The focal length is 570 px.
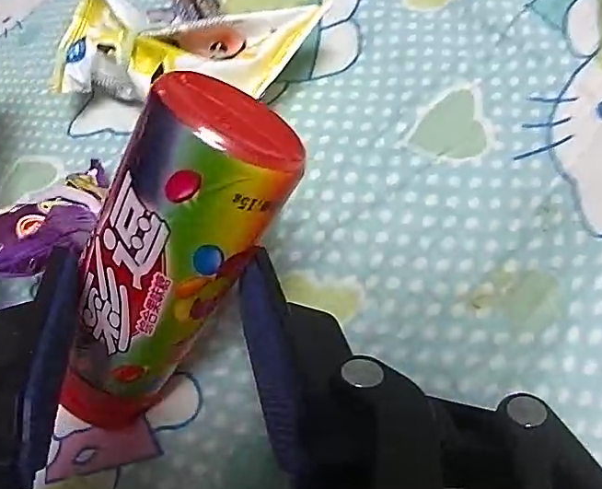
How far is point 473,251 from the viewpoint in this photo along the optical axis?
5.97 inches

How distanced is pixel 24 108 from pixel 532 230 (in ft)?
0.744

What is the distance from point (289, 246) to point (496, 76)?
0.091 metres

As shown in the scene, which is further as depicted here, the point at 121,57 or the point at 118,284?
the point at 121,57

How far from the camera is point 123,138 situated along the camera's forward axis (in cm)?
21.3

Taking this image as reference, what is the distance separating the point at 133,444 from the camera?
14.3 cm

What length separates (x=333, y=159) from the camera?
0.182 m

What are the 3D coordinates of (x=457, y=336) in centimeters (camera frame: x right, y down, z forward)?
(4.0, 2.4, 13.8)

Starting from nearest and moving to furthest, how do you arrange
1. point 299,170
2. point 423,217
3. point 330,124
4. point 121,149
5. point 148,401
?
point 299,170, point 148,401, point 423,217, point 330,124, point 121,149

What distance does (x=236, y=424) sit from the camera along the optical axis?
0.141 meters

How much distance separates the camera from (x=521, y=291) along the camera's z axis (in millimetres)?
138

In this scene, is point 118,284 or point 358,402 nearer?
point 358,402

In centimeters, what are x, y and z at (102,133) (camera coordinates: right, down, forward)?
(-8.1, -4.5, 21.8)

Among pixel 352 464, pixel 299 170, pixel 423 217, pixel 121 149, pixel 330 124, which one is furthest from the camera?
pixel 121 149

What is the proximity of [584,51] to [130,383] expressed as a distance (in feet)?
0.573

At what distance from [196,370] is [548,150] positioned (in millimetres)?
121

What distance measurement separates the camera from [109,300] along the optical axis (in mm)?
116

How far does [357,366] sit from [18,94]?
0.238 m

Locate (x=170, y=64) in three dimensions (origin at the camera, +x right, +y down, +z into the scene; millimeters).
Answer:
(-43, -60, 179)

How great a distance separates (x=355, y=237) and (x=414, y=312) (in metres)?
0.031

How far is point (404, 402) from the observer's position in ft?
0.270

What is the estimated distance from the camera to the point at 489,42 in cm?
18.7

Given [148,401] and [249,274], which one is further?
[148,401]
